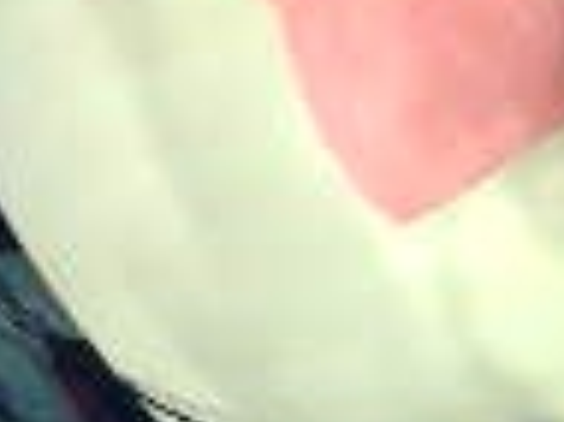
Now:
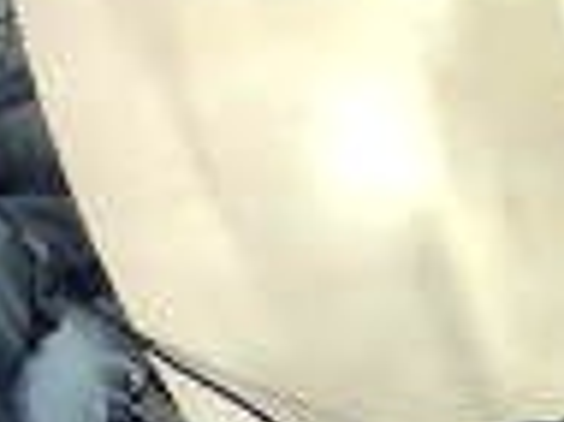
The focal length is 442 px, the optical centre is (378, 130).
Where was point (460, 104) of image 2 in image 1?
[346, 198]
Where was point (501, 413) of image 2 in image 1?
out of view
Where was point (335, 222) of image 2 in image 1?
[258, 303]
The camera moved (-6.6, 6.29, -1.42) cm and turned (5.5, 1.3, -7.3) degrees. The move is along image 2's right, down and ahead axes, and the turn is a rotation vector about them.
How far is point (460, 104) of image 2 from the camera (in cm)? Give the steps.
Same point in image 1: (346, 198)
Lens distortion: small
With the camera's turn undone = (346, 198) rotated by (-5.5, -1.3, 7.3) degrees = (324, 237)
Parallax in x = 324 − 460 = -136 px
Pixels from centre = 324 − 378 = -54 px
Depth = (focal length × move right − pixels from centre × move ahead) / parallax = (442 × (-6.6) − (-54) × (-1.42)) / (-136) = (-2917.2 − 76.68) / (-136) = -2993.88 / (-136) = 22.0 cm
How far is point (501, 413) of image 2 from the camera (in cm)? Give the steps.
Same point in image 1: out of view, so can't triangulate
Estimated depth ≈ 26.1 cm
